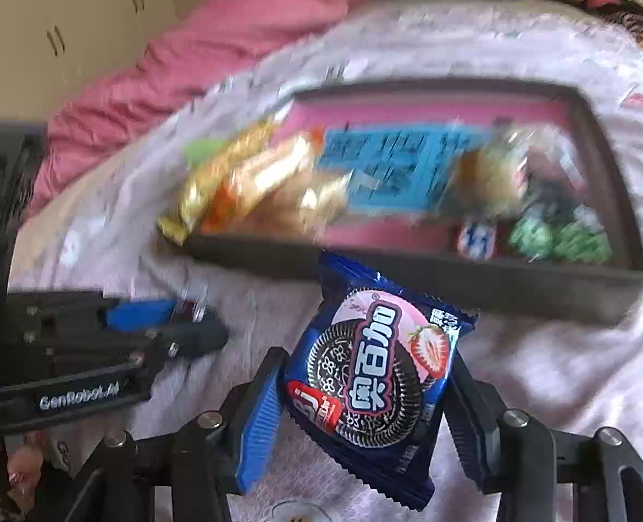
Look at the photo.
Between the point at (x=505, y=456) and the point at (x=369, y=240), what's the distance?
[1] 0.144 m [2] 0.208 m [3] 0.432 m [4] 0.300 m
1
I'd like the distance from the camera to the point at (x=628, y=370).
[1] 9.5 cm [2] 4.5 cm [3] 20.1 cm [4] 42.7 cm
1
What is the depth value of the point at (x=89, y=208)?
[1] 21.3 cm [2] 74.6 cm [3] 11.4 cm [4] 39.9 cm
4
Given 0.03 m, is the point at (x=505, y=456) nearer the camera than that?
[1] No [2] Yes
1
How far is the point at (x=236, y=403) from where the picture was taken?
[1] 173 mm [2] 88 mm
2
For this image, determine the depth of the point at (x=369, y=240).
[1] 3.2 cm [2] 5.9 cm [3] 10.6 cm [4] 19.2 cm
4
